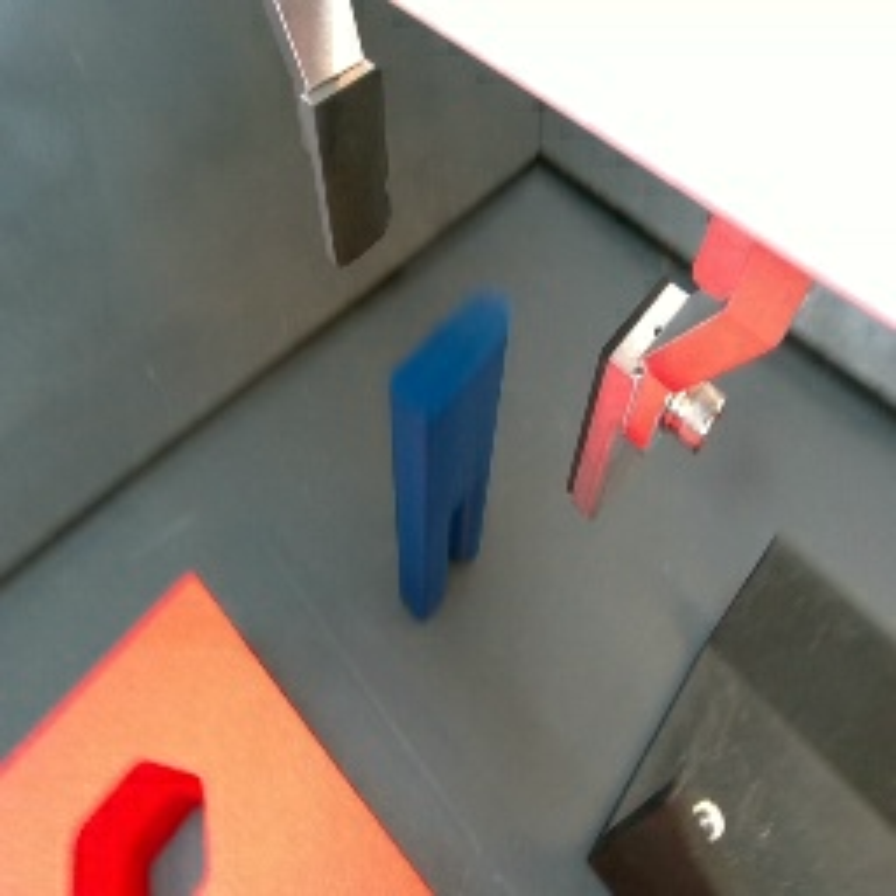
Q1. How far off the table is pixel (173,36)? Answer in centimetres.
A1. It's 9.4cm up.

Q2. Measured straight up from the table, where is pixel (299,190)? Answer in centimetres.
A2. Its height is 4.5cm.

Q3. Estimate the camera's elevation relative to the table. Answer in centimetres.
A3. It's 20.8cm up.

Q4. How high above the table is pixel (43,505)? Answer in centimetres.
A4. Its height is 1.5cm.

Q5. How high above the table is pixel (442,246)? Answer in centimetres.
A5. It's 0.0cm up.

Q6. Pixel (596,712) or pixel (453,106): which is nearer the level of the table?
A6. Pixel (596,712) is lower.

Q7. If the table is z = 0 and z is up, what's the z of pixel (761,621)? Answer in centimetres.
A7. It's 2.1cm up.

